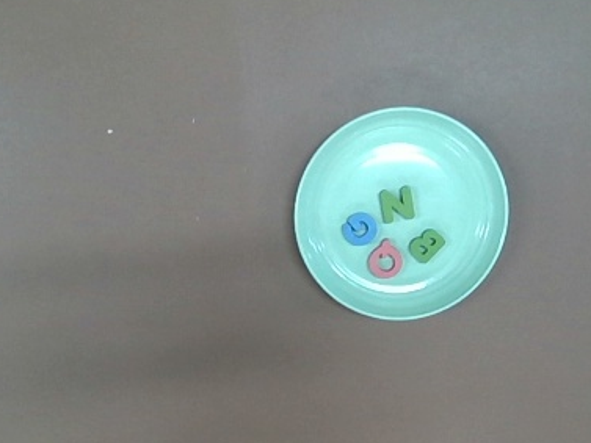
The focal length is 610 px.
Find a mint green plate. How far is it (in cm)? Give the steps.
Location: (403, 204)
Endpoints: (295, 214), (507, 214)
Size in the image = 507 − 295 = 212 px
Actual size ≈ 19.8 cm
Depth = focal length × actual size / size in the image = 610 × 19.8 / 212 = 57.0 cm
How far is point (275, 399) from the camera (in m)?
0.643
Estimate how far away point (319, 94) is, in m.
0.565
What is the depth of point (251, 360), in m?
0.633
